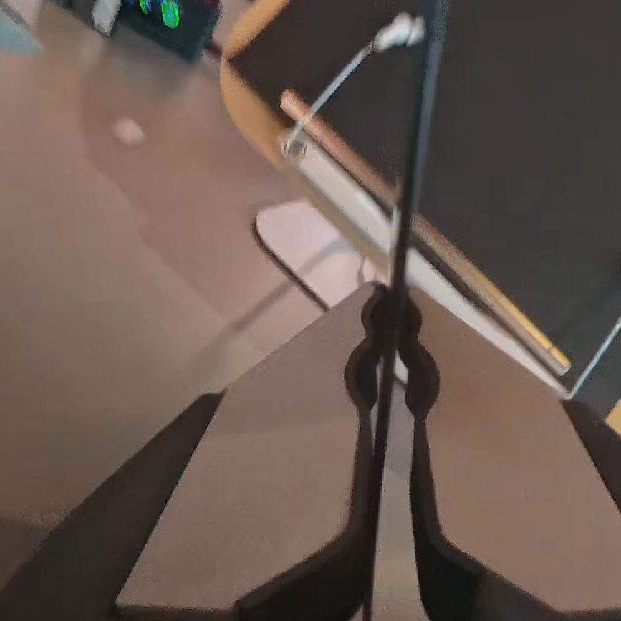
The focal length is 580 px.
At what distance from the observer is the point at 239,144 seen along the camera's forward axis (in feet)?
1.599

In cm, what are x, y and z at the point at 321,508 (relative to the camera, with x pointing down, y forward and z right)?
(2.6, 7.5, 0.2)

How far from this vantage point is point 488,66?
313mm

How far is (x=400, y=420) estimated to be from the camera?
358 mm

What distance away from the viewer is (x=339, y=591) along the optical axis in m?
0.070

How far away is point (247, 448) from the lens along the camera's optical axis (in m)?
0.086

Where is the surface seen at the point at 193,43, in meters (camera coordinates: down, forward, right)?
(-0.224, 0.526, -0.091)

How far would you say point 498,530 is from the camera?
6.9 centimetres

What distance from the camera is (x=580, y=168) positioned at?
30.5 cm

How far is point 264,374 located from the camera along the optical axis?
0.338 feet

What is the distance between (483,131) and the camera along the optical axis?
1.024 feet
